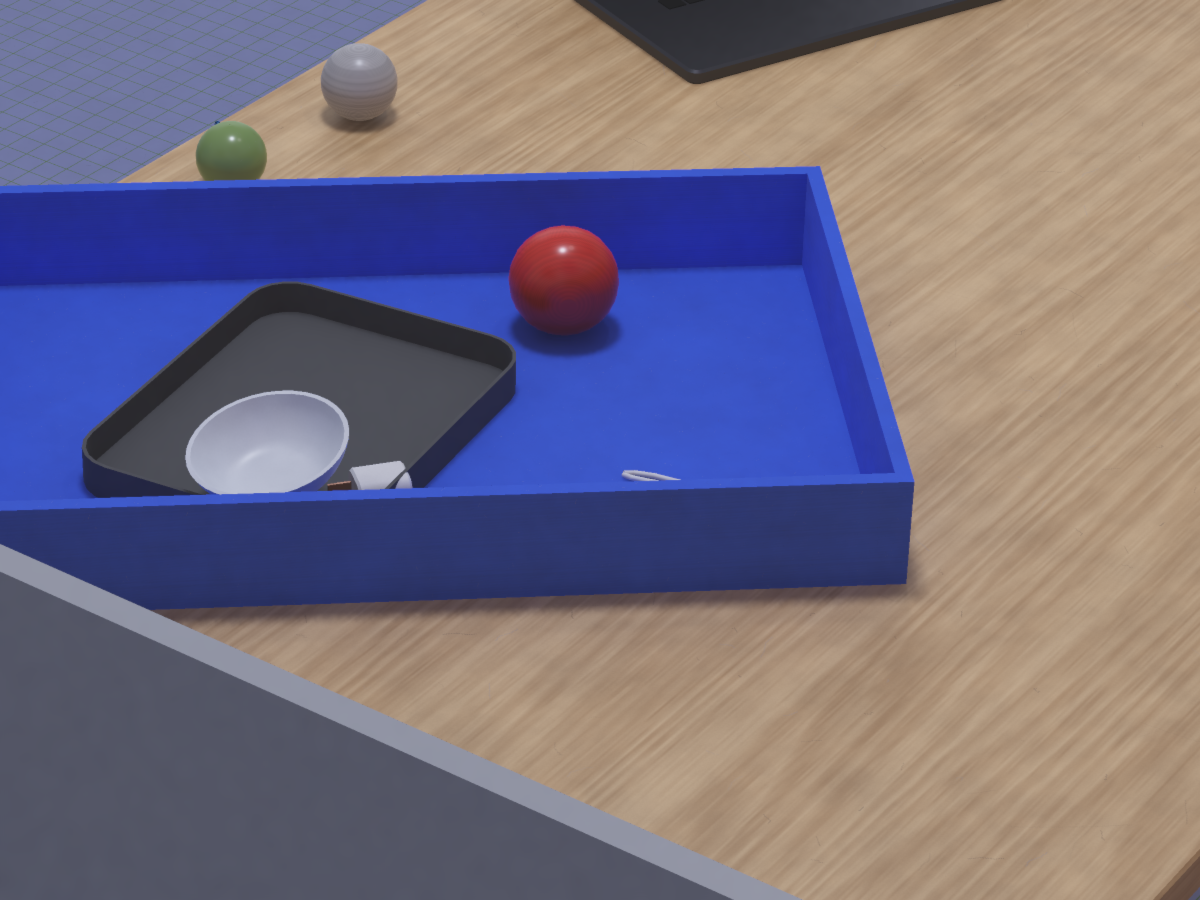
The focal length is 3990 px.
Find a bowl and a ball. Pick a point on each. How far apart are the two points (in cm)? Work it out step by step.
Bowl: pixel (269, 444), depth: about 250.2 cm
Ball: pixel (231, 153), depth: about 281.8 cm
Offset in the image plane: about 21.3 cm
Depth offset = 281.8 - 250.2 = 31.6 cm
Straight-line distance = sqrt(offset in the image plane^2 + depth offset^2) = sqrt(21.3^2 + 31.6^2) = 38.1 cm
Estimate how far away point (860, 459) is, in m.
2.551
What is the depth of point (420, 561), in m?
2.411
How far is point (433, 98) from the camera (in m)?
2.981
